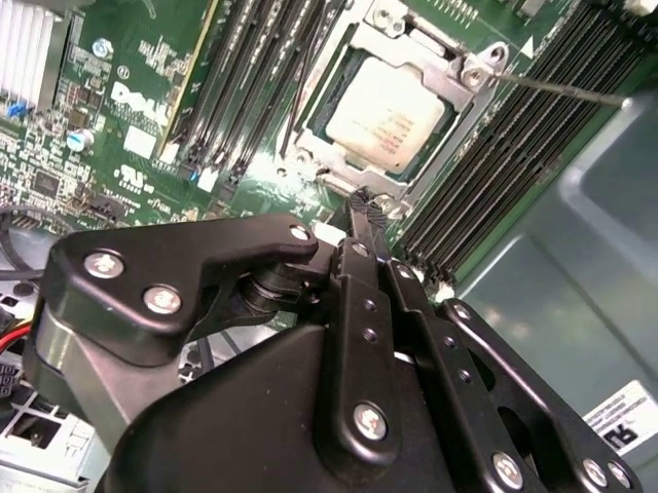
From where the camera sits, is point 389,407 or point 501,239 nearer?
point 389,407

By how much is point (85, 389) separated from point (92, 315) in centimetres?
1.3

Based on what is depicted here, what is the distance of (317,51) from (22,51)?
122 millimetres

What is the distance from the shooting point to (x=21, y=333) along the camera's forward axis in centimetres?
19.5

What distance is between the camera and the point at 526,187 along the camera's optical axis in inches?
7.94

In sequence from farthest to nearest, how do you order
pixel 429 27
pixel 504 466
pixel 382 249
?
pixel 429 27 > pixel 382 249 > pixel 504 466

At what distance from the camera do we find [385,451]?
0.060 metres

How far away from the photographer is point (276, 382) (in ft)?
0.233

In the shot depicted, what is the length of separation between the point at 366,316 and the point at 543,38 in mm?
155

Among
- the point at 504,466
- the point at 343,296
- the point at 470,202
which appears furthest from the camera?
the point at 470,202

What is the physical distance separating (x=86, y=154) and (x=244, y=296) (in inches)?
5.69

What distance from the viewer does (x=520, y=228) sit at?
8.27 inches

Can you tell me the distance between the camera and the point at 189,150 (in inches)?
7.31

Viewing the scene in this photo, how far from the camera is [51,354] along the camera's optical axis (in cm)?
7.1

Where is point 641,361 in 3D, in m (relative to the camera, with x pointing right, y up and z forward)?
(0.101, -0.038, 0.130)

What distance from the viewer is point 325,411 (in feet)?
0.215

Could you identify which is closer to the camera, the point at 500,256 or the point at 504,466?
the point at 504,466

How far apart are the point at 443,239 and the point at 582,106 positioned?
0.088 m

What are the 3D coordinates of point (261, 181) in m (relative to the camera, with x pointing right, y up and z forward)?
(-0.033, 0.032, 0.205)

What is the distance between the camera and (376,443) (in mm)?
61

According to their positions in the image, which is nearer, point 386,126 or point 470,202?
point 386,126

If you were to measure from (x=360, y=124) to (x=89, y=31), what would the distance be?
12.2cm

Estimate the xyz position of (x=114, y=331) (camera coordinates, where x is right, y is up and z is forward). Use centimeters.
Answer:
(-3.5, -1.4, 6.5)
